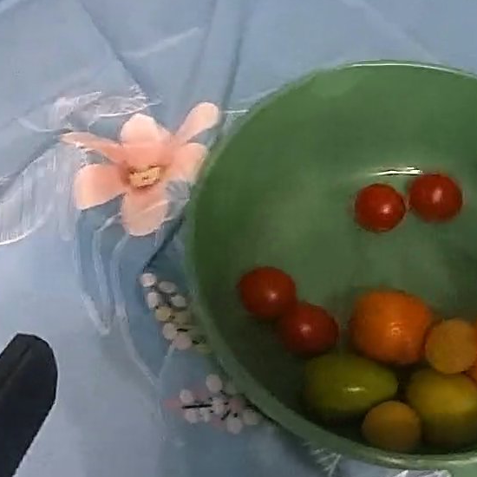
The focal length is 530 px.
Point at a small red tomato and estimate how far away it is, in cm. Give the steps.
Position in the image: (264, 289)
Edge pixels: (244, 305), (291, 278)
Apparent size = sqrt((291 - 244)^2 + (305 - 278)^2) = 54 px
Real size: about 2.7 cm
Distance = focal length * real size / apparent size = 530 * 2.7 / 54 = 26.5 cm
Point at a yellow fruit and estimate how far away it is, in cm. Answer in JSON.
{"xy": [390, 426], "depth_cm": 21.2}
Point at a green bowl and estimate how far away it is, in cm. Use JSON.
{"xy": [279, 183], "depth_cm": 29.0}
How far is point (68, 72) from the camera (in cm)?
38.9
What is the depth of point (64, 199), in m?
0.30
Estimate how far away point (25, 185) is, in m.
0.30
